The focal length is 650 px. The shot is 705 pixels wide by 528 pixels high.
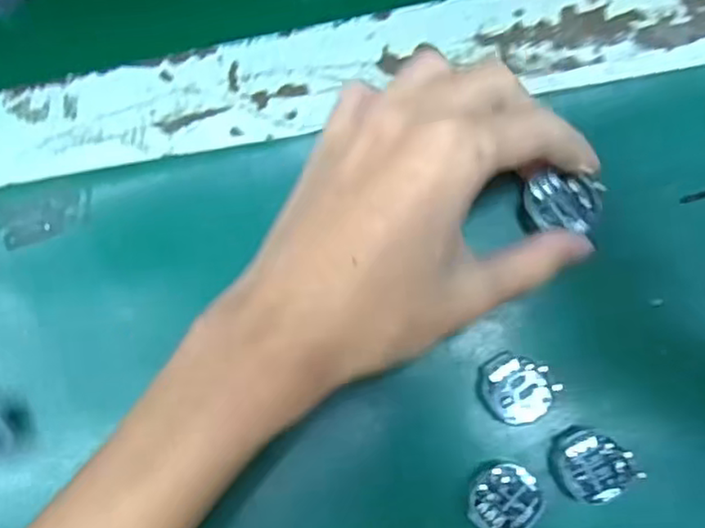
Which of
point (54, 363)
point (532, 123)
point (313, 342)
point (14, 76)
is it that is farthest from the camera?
point (14, 76)

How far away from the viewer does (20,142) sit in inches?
11.58

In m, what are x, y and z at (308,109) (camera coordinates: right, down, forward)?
(-0.020, -0.065, 0.290)

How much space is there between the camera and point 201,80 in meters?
0.29

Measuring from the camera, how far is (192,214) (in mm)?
279

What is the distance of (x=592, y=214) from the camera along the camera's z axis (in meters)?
0.27

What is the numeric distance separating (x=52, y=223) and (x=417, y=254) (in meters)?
0.17

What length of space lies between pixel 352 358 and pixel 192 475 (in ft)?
0.21

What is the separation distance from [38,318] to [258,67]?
0.15m

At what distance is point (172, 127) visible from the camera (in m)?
0.29

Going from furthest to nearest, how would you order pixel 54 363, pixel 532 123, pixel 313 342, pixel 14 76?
pixel 14 76 → pixel 54 363 → pixel 532 123 → pixel 313 342

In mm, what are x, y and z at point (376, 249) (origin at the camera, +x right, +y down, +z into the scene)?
(7, -4, 207)

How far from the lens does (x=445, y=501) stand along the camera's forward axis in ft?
0.85

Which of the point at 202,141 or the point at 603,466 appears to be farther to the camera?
the point at 202,141

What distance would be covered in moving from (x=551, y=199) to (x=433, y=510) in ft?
0.43

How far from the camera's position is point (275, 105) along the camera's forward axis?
0.29m

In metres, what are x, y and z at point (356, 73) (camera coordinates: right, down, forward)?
(0.001, -0.081, 0.293)

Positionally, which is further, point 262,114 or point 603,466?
point 262,114

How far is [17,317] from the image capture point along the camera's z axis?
0.27 metres

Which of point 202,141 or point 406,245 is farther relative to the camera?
point 202,141

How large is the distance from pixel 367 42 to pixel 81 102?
0.13m

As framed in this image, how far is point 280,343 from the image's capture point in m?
0.20

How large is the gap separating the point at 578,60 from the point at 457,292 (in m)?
0.13
